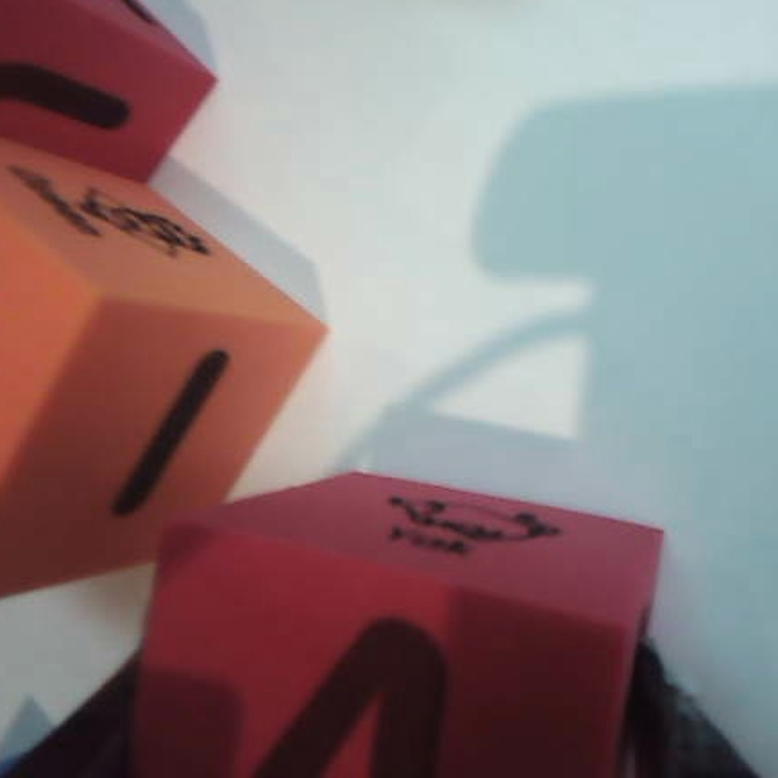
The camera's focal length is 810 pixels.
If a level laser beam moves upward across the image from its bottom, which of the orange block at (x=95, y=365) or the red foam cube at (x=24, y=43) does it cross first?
the orange block
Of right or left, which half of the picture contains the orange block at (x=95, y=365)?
left
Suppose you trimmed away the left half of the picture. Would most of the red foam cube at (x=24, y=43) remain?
no
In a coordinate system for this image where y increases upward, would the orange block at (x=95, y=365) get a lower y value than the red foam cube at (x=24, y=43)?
yes
